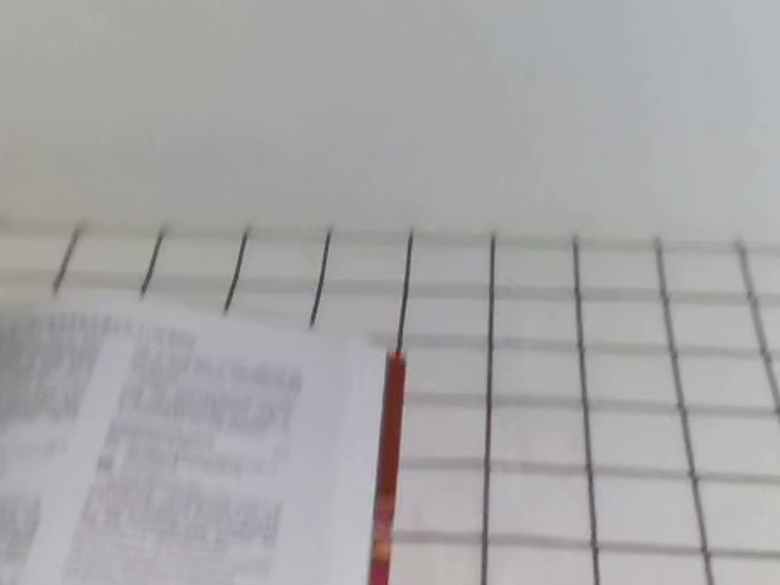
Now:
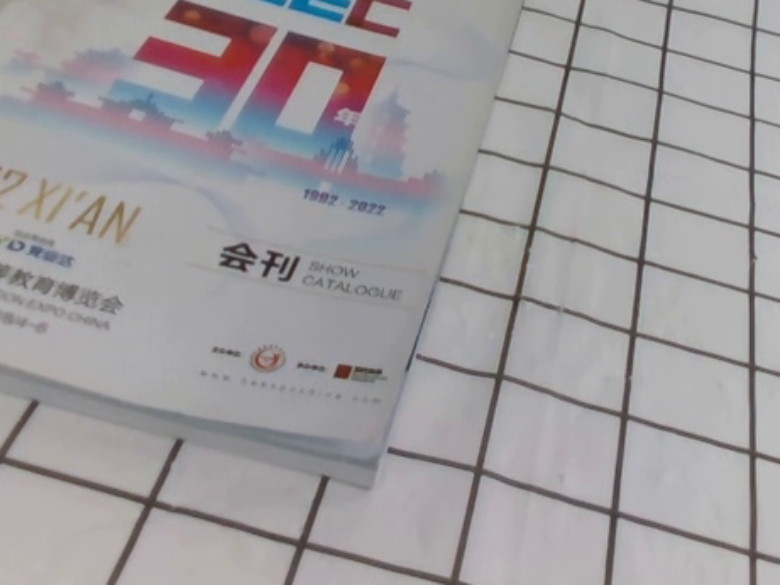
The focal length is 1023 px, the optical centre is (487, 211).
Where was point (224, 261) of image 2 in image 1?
out of view
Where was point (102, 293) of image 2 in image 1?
out of view
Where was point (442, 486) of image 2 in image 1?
out of view
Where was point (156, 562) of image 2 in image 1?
out of view
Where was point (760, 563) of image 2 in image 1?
out of view
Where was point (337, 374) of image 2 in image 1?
out of view
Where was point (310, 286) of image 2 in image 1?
out of view
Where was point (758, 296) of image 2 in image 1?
out of view
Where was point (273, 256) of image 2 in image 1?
out of view
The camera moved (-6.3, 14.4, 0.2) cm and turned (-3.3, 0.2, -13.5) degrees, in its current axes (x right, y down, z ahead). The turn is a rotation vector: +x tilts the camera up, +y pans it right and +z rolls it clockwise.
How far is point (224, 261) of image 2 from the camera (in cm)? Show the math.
Match in image 1: out of view, so can't triangulate
Estimated depth ≈ 38.0 cm
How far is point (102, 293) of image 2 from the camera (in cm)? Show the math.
Match in image 1: out of view, so can't triangulate
Estimated depth ≈ 35.9 cm
